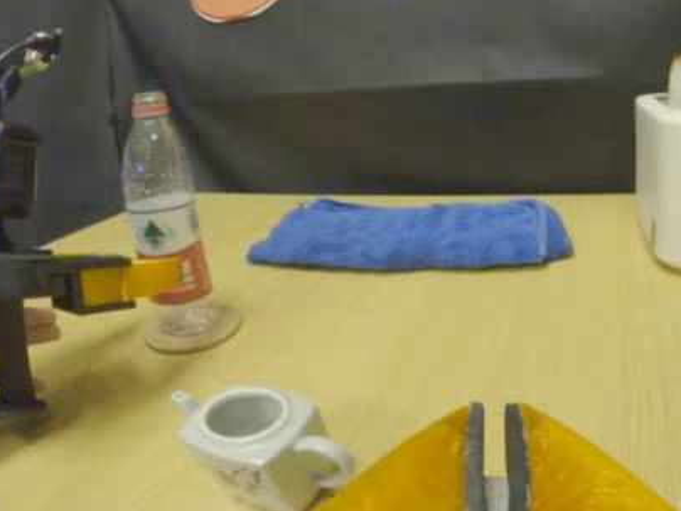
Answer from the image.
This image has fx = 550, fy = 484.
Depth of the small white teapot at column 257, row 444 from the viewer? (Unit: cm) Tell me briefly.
23.1 centimeters from the camera.

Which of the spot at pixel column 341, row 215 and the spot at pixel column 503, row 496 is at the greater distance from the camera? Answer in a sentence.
I think the spot at pixel column 341, row 215.

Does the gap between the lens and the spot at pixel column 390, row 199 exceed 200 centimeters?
Nope.

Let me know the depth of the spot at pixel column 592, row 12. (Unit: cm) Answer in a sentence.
It's roughly 54.4 centimeters from the lens.

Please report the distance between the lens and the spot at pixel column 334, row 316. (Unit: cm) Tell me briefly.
Maybe 47.2 centimeters.

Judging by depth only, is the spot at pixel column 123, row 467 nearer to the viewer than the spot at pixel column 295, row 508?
Nope.

